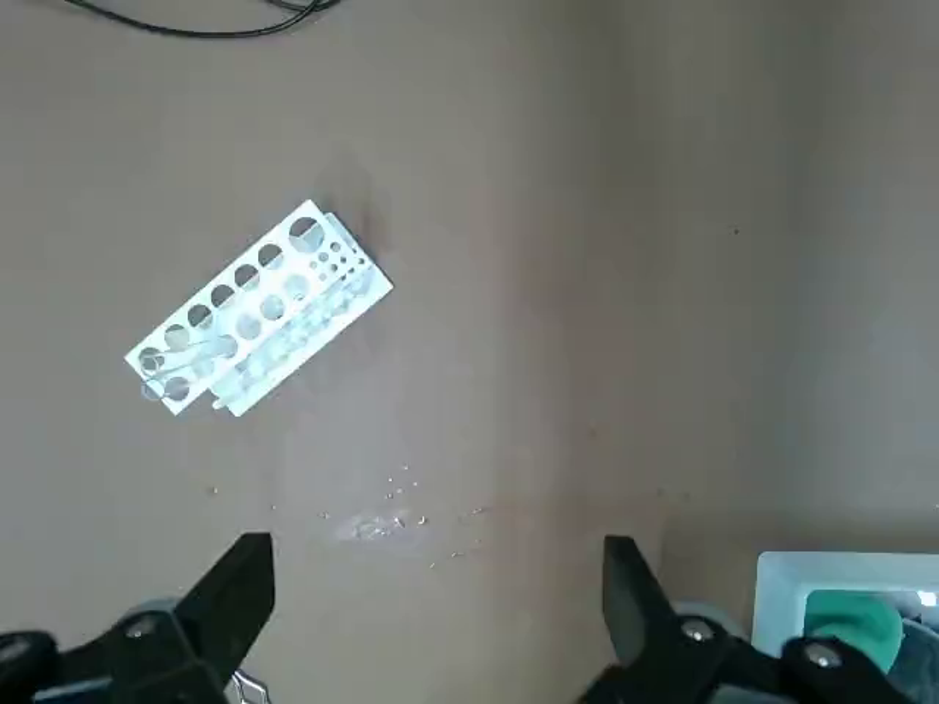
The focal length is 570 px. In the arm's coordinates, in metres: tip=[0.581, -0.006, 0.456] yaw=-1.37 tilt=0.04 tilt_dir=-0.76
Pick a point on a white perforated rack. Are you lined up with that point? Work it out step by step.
White perforated rack: at (298, 286)
Going straight down, the gripper lands at: (458, 362)
Error right in the image ~ -0.139 m
Error up in the image ~ 0.079 m
Image right, in the arm's axes = (cos(yaw), sin(yaw)) = (cos(-1.37), sin(-1.37)) = (0.199, -0.980)
Image up, in the arm's axes = (-sin(yaw), cos(yaw)) = (0.980, 0.199)
Move = error right * image right + error up * image up = -0.139 * (0.199, -0.980) + 0.079 * (0.980, 0.199) = (0.050, 0.152) m
New position = tip + move = (0.581, -0.006) + (0.050, 0.152) = (0.631, 0.146) m
Length of the move = sqrt(0.050**2 + 0.152**2) = 0.160 m
Lined up (within 0.02 m)? 0.160 >= 0.02, so no
